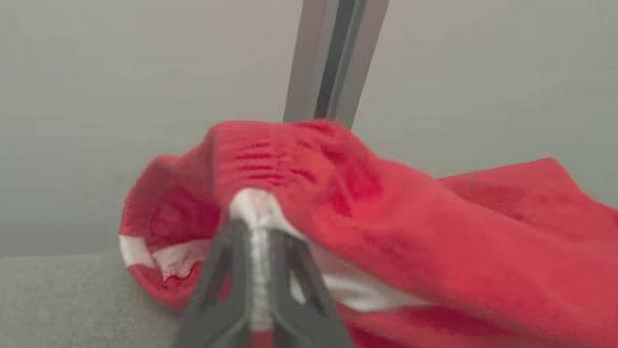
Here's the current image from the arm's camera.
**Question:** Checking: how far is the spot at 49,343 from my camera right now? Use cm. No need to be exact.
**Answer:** Roughly 17 cm from the viewpoint.

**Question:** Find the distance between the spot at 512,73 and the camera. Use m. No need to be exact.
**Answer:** Close to 0.51 m.

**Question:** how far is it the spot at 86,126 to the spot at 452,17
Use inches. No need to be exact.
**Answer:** Straight line: 13 in.

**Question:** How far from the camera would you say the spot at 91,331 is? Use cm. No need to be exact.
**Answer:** The depth is 17 cm.

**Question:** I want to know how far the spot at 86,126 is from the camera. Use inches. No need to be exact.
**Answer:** 17 in or so.

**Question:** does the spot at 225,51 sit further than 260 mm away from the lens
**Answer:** yes

